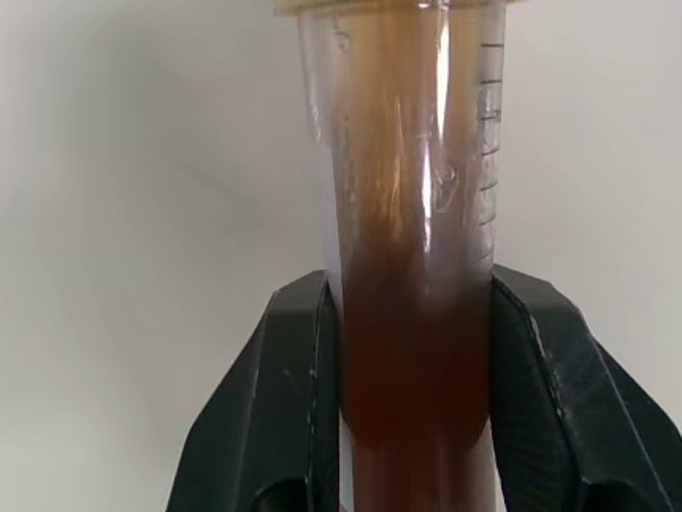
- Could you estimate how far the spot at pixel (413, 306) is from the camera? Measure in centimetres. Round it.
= 8
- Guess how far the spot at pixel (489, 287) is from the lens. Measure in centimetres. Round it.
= 9
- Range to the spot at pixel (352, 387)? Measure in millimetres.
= 87
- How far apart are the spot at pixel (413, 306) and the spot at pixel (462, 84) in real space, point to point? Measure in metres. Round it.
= 0.03
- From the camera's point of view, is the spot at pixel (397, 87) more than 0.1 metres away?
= No.
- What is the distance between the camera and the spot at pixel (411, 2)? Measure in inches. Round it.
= 3
